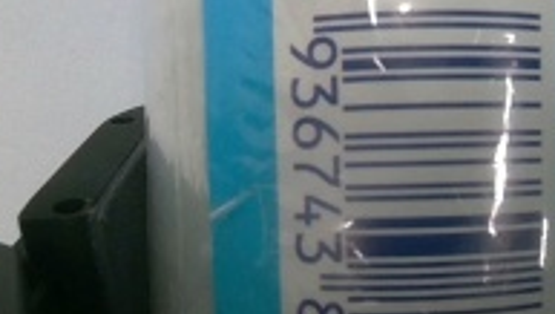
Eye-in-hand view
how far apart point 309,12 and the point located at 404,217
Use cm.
Straight line: 2.4 cm.
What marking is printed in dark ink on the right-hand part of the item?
A barcode with digits
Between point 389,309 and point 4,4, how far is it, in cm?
That's roughly 8.5 cm.
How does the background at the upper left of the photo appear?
A plain, pale grey surface
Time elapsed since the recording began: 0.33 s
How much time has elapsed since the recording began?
0.33 s
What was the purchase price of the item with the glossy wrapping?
The price of the item cannot be determined from the photo.
